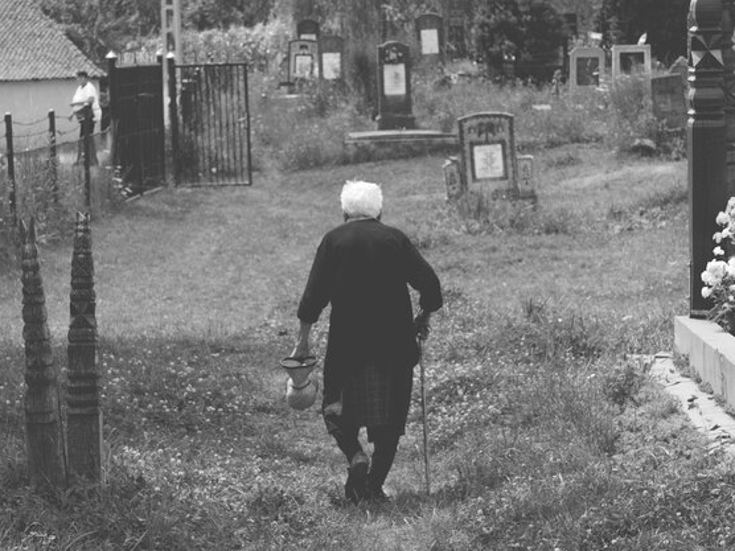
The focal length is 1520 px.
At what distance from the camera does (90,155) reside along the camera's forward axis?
20.1 metres

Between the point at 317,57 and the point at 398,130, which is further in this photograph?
the point at 317,57

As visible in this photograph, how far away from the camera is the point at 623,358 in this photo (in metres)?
9.82

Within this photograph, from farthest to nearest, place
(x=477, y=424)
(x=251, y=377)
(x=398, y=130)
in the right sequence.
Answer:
(x=398, y=130)
(x=251, y=377)
(x=477, y=424)

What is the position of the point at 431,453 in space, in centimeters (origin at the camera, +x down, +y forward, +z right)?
(106, 903, 38)

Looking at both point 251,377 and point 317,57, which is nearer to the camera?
point 251,377

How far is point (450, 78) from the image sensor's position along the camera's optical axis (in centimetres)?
3338

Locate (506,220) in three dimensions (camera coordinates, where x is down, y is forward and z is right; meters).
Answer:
(-0.65, 17.78, 1.63)

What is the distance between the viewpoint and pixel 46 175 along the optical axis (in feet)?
58.1

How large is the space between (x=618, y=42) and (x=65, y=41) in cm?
1401

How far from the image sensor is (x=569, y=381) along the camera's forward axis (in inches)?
368

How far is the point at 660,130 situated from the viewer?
22.8 meters

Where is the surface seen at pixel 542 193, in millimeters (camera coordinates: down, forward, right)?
(-1116, 20754, 2385)

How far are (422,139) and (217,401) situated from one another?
16555 millimetres

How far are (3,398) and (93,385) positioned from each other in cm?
253

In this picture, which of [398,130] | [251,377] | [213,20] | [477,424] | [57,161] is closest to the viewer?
[477,424]

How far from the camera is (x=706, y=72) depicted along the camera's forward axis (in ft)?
29.6

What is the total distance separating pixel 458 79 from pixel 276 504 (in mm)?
27089

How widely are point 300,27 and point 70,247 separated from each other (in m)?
22.7

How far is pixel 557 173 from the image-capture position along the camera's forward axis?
2260cm

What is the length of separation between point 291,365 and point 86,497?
1564 millimetres

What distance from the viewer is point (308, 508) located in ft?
24.6

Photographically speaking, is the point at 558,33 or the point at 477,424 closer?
the point at 477,424
